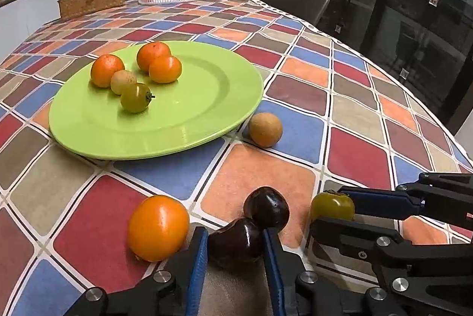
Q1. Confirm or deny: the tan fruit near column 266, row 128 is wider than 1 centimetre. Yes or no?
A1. Yes.

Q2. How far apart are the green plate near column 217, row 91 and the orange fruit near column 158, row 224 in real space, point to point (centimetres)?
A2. 15.4 centimetres.

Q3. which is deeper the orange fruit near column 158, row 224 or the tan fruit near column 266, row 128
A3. The tan fruit.

